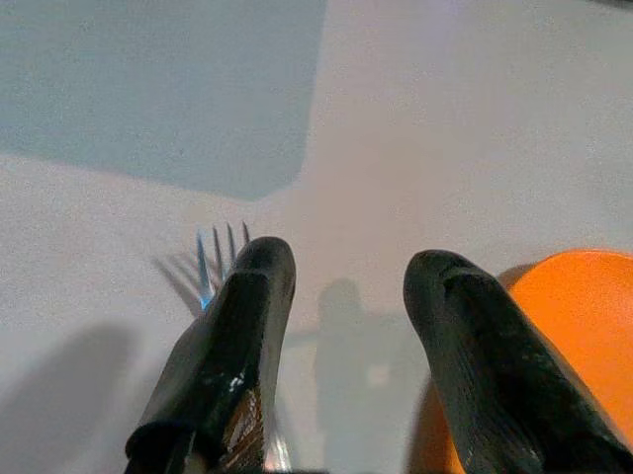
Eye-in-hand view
Question: How far into the scene is the surface at (525, 185), counting from the camera? Use a full sentence.
Answer: The distance from the camera to the surface at (525, 185) comes out to 9.8 in.

Question: Say how far the surface at (610, 246) is from the tines located at (220, 252). Use a full sentence.
Answer: From the surface at (610, 246) to the tines located at (220, 252) it is 8.6 in.

Question: Looking at this photo, is the surface at (457, 174) or the surface at (347, 344) farther from where the picture was taken? Use a full sentence.
Answer: Between the surface at (457, 174) and the surface at (347, 344), the object deeper in the scene is the surface at (457, 174).

Question: I want to know how far the surface at (314, 142) is from the surface at (107, 422). Use a full sentence.
Answer: A straight line from the surface at (314, 142) to the surface at (107, 422) would be 6.6 in long.

Question: What's the distance to the tines located at (220, 252) from the camera position? Use a full sentence.
Answer: The tines located at (220, 252) appear at a camera distance of 6.9 in.

